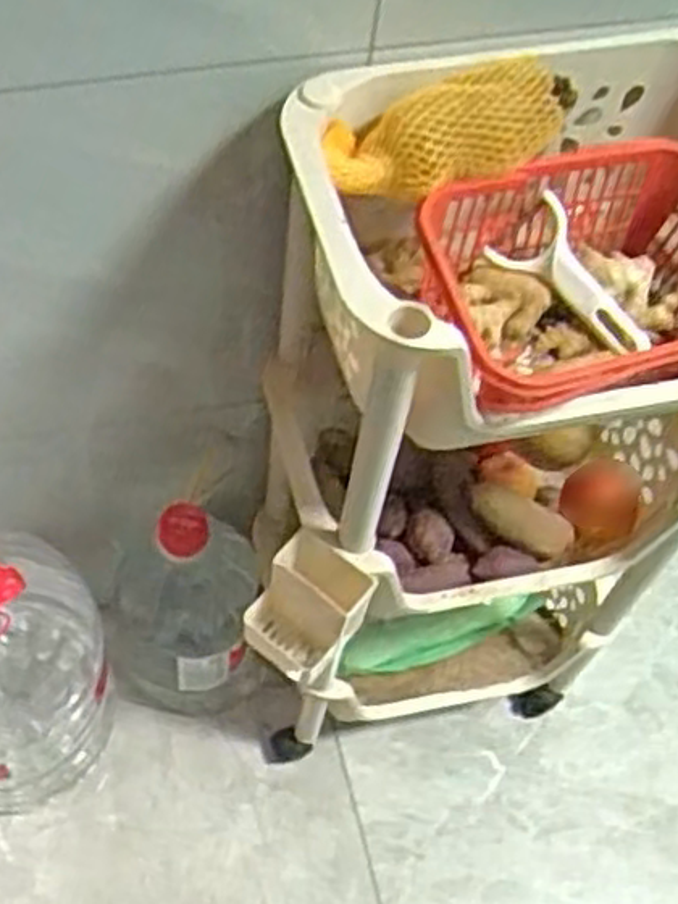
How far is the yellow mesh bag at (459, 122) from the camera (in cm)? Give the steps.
Endpoints: (330, 177), (569, 86)
Real size ≈ 18.2 cm
Size in pixels = sqrt((569 - 330)^2 + (177 - 86)^2) = 256 px
Focal length ≈ 1070 px
Distance from the camera = focal length * real size / size in pixels = 1070 * 18.2 / 256 = 76.1 cm
